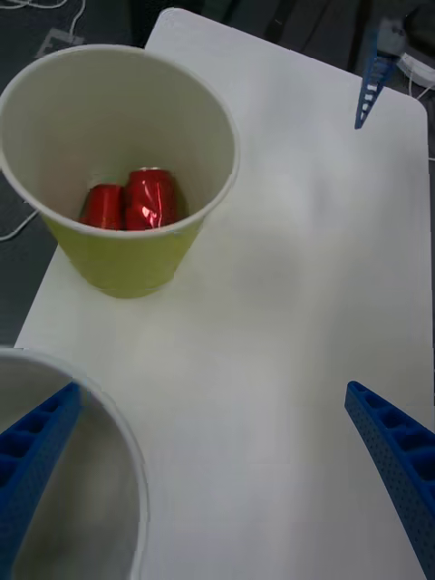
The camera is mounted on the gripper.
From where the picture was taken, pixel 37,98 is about 0.33m away.
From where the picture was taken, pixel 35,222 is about 1.32m away.
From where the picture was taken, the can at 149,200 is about 0.43m away.
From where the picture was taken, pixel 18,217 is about 1.31m away.
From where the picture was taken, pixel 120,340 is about 0.48m away.
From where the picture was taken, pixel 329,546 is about 0.45m away.
